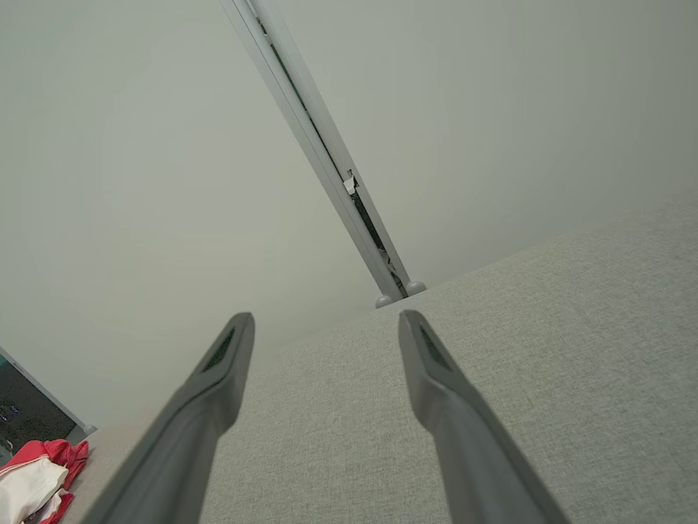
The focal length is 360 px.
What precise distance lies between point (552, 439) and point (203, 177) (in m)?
0.67

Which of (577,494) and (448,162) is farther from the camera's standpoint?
(448,162)

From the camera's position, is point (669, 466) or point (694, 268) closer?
point (669, 466)

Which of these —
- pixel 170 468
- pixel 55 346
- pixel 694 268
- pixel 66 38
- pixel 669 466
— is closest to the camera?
pixel 170 468

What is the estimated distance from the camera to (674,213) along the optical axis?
36.1 centimetres

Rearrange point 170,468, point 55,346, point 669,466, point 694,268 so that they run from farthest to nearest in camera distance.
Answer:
1. point 55,346
2. point 694,268
3. point 669,466
4. point 170,468

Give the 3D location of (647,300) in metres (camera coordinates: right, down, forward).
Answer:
(0.219, 0.029, 0.272)

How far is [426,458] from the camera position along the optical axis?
9.15 inches

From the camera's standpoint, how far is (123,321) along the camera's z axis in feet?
2.64

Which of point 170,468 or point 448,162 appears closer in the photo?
point 170,468

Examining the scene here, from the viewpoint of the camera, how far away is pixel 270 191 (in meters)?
0.69

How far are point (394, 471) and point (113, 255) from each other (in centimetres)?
75.8

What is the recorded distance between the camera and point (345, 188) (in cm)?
68.9

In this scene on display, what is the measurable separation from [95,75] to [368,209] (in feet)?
1.78

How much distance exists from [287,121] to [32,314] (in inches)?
30.73

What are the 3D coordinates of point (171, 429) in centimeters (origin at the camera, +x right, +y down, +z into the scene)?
(-3.4, 3.2, 6.3)

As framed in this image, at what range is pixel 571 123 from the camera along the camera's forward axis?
62.0 centimetres

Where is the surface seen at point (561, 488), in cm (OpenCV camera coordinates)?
(11.3, 12.0, 18.5)

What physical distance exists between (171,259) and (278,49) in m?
0.45

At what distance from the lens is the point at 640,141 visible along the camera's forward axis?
0.62 metres

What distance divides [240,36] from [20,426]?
5.887 ft

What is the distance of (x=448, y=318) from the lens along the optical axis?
366 millimetres

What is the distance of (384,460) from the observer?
0.24 meters
